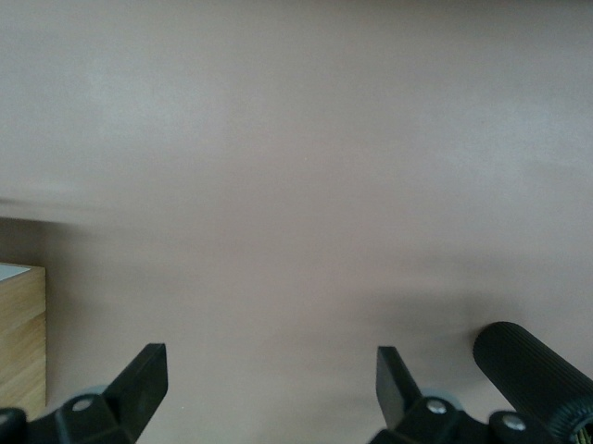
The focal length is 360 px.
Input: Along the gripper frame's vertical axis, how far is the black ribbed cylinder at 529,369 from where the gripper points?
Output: Down: 16.2 centimeters
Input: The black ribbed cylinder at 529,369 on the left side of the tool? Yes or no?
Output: No
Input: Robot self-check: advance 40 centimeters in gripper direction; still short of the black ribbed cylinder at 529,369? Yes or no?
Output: No
